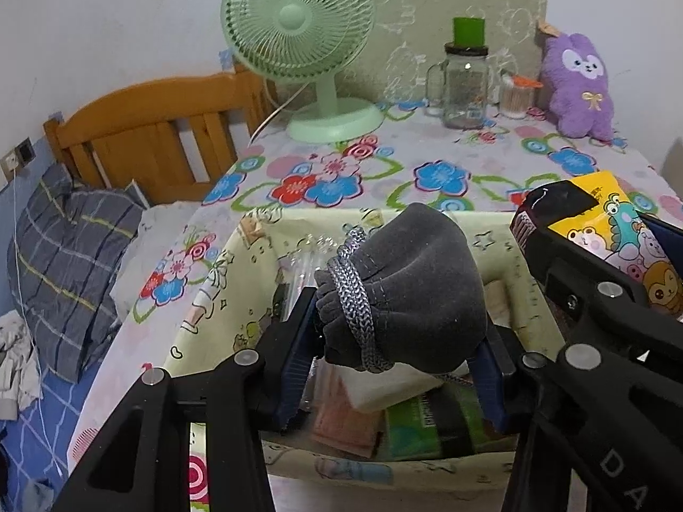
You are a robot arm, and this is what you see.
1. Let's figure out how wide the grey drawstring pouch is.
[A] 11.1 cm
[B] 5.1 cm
[B] 5.1 cm
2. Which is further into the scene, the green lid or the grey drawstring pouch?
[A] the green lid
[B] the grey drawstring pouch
[A] the green lid
